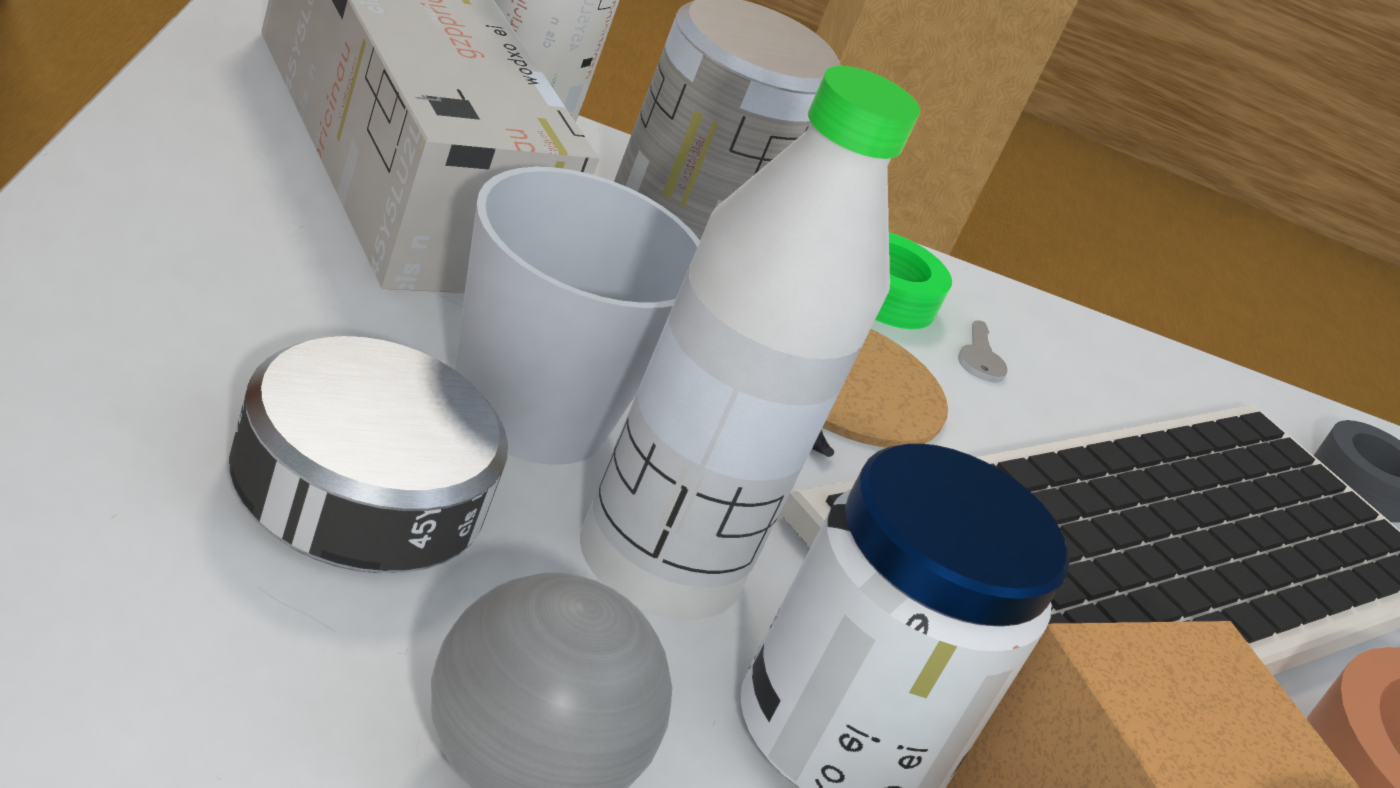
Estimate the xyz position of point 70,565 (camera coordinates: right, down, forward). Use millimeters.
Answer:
(-182, 50, 511)

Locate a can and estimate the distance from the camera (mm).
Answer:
[366, 454], 542 mm

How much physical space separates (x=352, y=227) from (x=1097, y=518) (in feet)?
1.05

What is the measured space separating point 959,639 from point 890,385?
0.868ft

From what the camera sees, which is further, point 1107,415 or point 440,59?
point 1107,415

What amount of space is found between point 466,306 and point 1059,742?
0.813 ft

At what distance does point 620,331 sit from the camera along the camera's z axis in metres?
0.59

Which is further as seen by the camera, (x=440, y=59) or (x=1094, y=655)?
(x=440, y=59)

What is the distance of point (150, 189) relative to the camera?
680 mm

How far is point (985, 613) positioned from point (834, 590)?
1.74 inches

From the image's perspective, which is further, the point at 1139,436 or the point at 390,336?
the point at 1139,436

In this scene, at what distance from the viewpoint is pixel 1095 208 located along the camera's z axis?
3.23 metres

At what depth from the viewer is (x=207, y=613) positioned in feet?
1.69

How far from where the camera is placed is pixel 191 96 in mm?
747

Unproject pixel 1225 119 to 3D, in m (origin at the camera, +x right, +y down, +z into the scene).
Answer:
(1.028, -0.537, 3.448)

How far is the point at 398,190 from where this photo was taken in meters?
0.67

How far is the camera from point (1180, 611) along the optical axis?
0.67 metres

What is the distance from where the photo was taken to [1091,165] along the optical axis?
3398 millimetres
